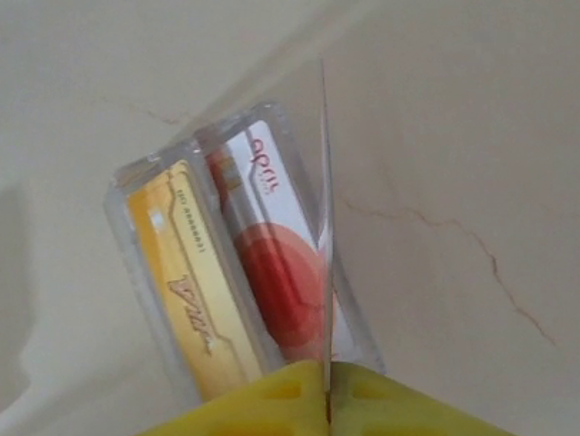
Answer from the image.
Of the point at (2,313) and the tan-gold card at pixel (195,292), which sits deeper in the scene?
point at (2,313)
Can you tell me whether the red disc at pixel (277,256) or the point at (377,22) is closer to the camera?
red disc at pixel (277,256)
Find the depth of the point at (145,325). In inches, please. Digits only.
9.8
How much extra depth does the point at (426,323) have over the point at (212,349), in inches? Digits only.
1.5
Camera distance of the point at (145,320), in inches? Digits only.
9.8
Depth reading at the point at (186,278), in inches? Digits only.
8.5
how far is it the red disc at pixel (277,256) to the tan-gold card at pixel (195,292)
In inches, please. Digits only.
1.4
